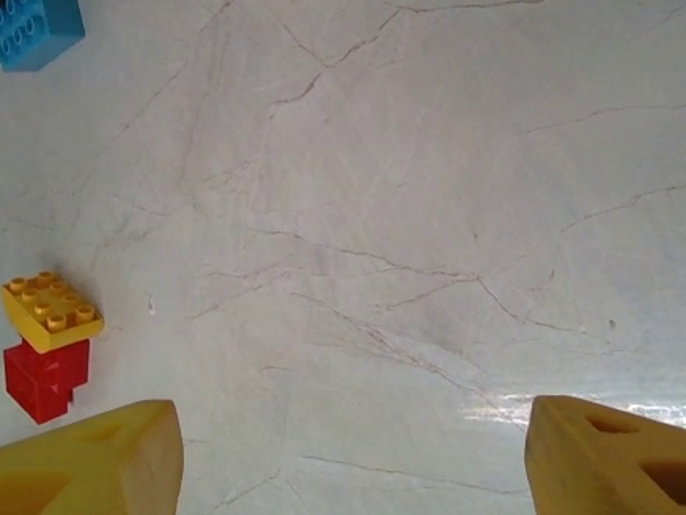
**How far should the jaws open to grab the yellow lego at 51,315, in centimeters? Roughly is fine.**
4cm

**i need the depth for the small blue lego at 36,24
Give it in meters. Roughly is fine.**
0.30m

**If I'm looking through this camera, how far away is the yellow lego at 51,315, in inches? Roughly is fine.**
14in

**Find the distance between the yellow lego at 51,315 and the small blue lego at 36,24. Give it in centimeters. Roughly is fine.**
16cm

